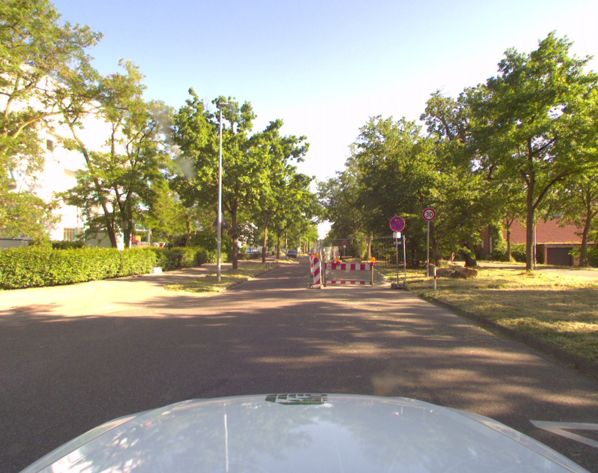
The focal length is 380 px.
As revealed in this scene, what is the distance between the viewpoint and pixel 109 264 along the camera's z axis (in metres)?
18.2

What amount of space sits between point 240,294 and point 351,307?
5.65 metres

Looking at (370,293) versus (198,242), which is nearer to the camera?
(370,293)

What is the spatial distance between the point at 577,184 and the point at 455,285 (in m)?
15.5

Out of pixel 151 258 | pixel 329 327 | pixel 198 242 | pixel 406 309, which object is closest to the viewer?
pixel 329 327

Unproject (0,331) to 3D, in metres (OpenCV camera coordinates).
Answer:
(-6.24, 1.96, 7.74)

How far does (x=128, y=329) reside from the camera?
25.0 feet

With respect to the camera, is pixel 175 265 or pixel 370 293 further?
pixel 175 265

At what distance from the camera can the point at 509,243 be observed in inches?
1435

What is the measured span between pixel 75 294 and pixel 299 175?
27528 millimetres

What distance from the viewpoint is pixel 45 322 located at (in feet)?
29.0

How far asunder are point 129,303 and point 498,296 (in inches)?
440

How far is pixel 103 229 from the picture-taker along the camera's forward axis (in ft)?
90.1

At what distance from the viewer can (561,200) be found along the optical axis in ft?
90.6

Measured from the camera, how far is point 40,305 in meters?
11.1

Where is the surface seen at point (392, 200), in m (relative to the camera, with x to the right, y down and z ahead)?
(5.69, -2.15, 23.50)

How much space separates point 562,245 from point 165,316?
40.4 meters

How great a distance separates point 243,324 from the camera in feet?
25.8

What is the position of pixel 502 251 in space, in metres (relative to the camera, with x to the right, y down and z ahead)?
(22.13, 1.71, 42.04)

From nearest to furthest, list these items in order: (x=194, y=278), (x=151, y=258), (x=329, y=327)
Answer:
(x=329, y=327)
(x=194, y=278)
(x=151, y=258)

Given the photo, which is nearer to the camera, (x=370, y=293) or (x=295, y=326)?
(x=295, y=326)

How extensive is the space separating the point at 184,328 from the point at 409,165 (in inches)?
759

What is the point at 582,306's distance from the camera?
8.54 metres
